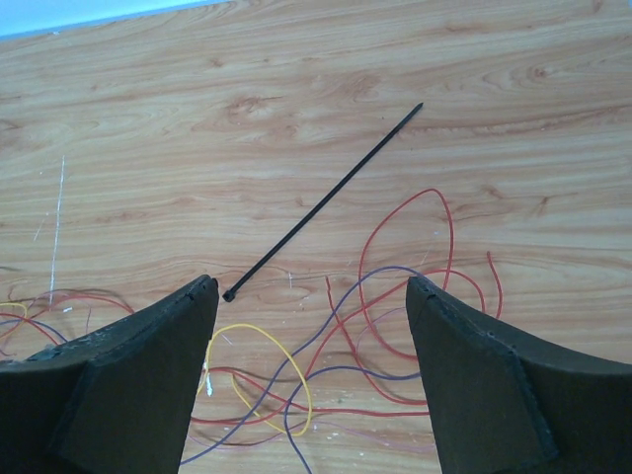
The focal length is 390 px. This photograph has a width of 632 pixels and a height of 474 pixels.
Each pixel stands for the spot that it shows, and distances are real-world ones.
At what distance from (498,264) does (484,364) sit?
23.8 cm

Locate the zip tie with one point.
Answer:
(321, 202)

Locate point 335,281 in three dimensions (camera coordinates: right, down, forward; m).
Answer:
(0.018, 0.039, 0.315)

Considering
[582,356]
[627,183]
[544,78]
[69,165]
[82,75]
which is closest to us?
[582,356]

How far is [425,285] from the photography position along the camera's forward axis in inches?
5.15

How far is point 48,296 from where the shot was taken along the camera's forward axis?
1.188 feet

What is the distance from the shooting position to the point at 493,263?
29.6 centimetres

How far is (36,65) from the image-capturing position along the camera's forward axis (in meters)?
0.470

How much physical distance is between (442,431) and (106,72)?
1.636 feet

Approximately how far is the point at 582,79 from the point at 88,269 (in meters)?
0.479

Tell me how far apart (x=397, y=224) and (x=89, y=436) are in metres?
0.279

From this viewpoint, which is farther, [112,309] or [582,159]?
[112,309]

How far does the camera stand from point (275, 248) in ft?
1.091

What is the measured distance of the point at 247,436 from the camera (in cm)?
29.0

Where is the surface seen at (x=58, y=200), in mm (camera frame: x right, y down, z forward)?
(-265, -35, 396)

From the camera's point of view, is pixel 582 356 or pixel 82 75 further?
pixel 82 75

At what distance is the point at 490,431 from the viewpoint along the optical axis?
8.0 cm

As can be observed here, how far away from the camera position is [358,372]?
0.290m
